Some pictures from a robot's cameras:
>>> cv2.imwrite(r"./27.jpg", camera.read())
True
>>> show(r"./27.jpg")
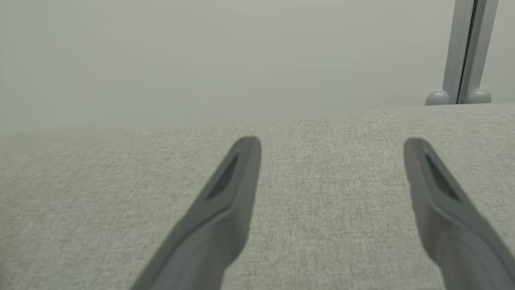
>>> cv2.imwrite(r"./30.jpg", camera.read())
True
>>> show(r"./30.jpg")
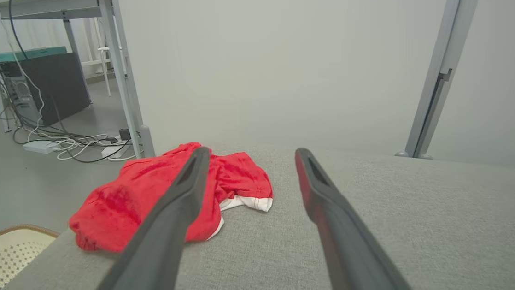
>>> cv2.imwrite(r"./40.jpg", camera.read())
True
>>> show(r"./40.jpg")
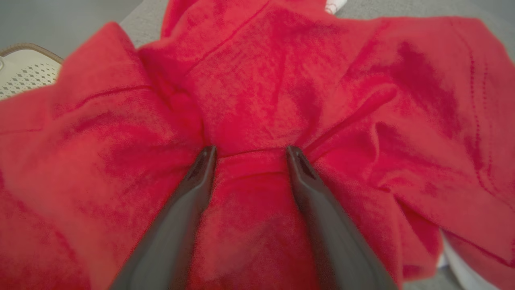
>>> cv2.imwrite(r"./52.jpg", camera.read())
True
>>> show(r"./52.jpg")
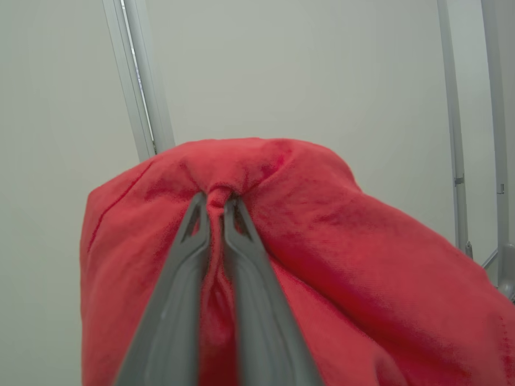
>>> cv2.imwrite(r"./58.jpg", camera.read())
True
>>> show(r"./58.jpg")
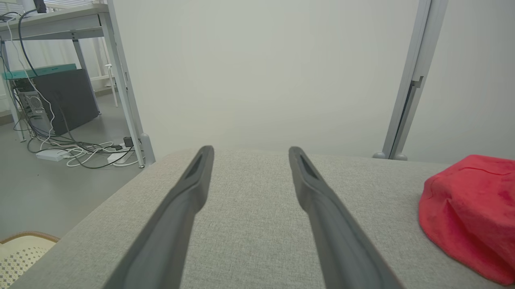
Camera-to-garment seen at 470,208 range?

It's roughly 19.4 cm from the lens.

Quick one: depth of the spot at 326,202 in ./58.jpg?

Its depth is about 7.0 cm.

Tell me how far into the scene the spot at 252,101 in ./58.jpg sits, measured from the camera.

71.5 cm.

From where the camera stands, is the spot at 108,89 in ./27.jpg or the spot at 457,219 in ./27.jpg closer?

Going with the spot at 457,219 in ./27.jpg.

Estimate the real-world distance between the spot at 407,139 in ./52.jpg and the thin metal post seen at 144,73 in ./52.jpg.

74.2 cm

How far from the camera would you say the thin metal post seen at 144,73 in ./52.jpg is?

The camera is 44.1 cm from the thin metal post seen at 144,73 in ./52.jpg.

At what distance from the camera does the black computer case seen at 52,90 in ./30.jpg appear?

I'd estimate 153.8 cm.

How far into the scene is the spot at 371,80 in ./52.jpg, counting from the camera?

Estimated at 73.0 cm.

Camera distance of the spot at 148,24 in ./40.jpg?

13.6 cm.

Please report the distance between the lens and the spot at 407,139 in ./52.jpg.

It's about 83.5 cm away.

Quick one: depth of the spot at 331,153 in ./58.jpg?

Roughly 73.1 cm from the viewpoint.

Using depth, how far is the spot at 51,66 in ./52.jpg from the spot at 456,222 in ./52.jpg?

I get 125.6 cm.

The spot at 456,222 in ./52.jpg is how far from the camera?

Approximately 103.9 cm.

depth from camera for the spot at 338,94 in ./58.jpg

64.2 cm, roughly.

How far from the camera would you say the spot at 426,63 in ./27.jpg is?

It's roughly 54.5 cm from the lens.

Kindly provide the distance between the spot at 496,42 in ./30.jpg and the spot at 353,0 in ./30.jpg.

37.5 cm

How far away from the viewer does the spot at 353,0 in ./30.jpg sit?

About 57.4 cm from the camera.

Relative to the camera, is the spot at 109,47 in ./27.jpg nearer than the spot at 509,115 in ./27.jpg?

Nope.

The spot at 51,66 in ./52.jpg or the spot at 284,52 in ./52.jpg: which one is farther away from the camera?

The spot at 284,52 in ./52.jpg, it's more distant.

